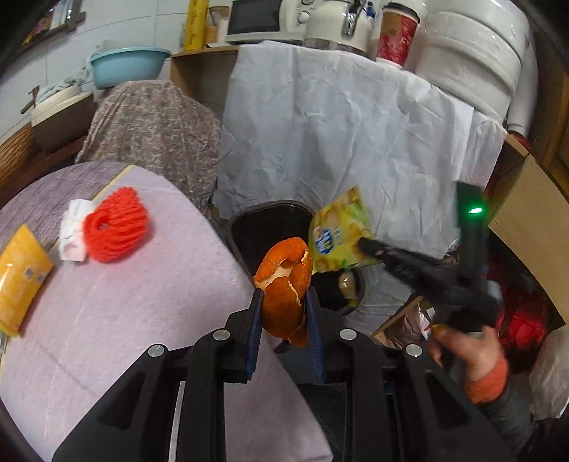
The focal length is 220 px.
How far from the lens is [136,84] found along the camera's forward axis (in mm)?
449

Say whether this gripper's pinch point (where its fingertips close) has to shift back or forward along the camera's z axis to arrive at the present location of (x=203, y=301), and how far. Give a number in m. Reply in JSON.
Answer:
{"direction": "forward", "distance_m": 0.036}

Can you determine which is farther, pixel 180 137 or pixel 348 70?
pixel 180 137

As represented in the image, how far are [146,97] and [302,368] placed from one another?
3.729 feet

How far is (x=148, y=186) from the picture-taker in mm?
254

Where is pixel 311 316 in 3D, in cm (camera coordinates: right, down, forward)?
(1.2, 3.6, 9.5)

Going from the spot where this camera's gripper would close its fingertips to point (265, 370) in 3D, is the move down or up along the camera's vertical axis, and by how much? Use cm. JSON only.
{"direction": "down", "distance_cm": 6.1}

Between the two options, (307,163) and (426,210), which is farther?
(307,163)

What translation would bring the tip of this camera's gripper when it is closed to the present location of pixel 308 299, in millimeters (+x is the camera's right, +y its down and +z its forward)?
(12, -3, -21)

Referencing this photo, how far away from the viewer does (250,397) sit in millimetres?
122

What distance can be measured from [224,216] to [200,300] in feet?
2.794

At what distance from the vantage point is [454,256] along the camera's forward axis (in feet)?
1.258

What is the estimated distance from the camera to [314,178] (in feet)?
1.694

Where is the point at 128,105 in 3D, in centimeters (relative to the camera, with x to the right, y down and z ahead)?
(-50.7, -42.8, 46.6)

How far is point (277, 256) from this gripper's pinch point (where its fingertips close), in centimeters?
2.5

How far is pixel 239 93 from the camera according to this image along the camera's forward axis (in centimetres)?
54.2

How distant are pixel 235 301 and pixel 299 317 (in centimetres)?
8.0

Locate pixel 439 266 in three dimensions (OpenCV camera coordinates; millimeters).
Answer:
(128, 23, 148)

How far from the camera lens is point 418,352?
6.2cm

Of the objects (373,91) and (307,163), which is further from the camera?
(307,163)

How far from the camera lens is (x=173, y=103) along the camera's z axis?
1.966ft

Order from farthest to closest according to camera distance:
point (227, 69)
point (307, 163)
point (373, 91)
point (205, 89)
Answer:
point (205, 89) > point (227, 69) > point (307, 163) > point (373, 91)

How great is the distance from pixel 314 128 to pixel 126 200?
16.47 inches

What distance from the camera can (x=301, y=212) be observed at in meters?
0.521

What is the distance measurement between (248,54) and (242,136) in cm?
27.4

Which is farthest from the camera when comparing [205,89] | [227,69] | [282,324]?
[205,89]

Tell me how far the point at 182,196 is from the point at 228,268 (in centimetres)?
12.6
